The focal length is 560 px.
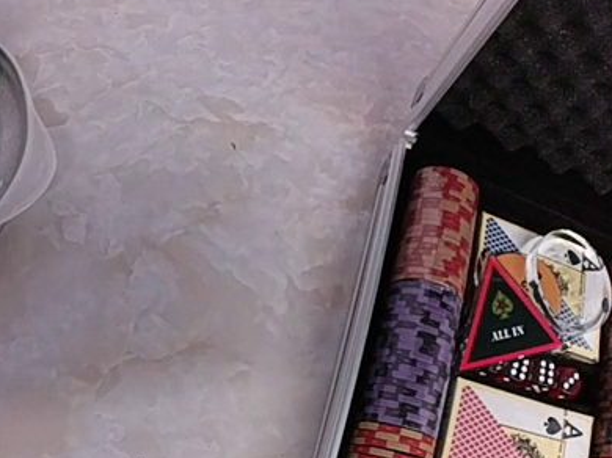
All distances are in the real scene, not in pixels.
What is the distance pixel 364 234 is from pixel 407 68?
0.455 feet

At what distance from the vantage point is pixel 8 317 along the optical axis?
0.25 m

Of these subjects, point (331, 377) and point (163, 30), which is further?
point (163, 30)

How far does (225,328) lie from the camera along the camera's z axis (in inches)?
10.67

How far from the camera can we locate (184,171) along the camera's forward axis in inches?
11.93

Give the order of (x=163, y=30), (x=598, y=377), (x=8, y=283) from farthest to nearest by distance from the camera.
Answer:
(x=163, y=30) > (x=598, y=377) > (x=8, y=283)

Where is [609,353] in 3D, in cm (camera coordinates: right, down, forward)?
(17.7, 7.0, 28.4)

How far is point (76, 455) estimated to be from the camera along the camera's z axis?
22.8 centimetres

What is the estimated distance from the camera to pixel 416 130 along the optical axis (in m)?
0.30

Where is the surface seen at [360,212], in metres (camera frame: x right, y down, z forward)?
(0.031, -0.009, 0.316)

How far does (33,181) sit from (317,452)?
0.627ft

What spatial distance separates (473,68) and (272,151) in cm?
12.5

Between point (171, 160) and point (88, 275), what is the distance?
81 mm

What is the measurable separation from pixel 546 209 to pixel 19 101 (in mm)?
307

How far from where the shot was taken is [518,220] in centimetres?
30.8

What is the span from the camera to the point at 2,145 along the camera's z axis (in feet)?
0.89

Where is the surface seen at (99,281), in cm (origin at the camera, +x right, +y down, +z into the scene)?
(-10.4, 2.6, 26.6)

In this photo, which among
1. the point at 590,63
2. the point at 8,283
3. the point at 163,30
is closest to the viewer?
the point at 590,63

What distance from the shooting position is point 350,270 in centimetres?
30.0

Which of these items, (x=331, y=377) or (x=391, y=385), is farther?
(x=331, y=377)

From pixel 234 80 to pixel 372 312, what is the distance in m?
0.17

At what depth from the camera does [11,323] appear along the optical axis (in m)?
0.25

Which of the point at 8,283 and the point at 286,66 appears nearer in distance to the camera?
the point at 8,283
